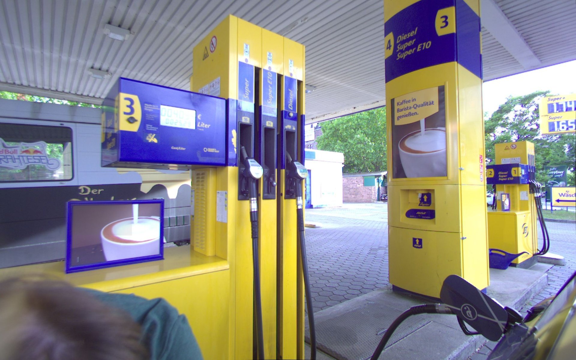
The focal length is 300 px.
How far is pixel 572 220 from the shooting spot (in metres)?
14.9

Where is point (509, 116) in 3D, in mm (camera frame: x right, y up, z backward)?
(18298, 4717, -24170)

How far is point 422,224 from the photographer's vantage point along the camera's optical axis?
43.5ft

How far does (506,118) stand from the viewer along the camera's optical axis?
81.2 feet

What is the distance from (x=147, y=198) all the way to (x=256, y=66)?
13.9 ft

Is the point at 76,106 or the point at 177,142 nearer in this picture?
the point at 177,142

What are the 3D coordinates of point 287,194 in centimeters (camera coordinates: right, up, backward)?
(11, -66, -1126)

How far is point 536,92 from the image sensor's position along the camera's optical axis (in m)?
21.7

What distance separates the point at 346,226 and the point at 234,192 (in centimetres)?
1206

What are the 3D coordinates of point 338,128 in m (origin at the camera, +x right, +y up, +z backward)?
(7.31, 6.22, -40.17)

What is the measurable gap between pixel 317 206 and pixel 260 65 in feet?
74.0

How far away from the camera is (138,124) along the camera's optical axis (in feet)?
4.46

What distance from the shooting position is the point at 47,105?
14.2 feet

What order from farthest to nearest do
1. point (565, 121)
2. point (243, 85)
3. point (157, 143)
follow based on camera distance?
point (565, 121) → point (243, 85) → point (157, 143)

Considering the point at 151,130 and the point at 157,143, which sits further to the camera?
the point at 151,130

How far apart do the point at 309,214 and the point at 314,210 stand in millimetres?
3877

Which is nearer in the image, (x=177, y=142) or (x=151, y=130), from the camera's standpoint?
(x=177, y=142)

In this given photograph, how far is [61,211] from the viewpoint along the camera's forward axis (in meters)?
4.27

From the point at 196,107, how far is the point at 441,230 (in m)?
11.5

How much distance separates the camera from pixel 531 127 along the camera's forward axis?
26.1 meters

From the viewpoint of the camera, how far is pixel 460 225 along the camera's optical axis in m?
13.0

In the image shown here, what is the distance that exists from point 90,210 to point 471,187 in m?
5.17

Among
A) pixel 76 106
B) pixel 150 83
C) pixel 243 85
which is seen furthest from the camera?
pixel 76 106
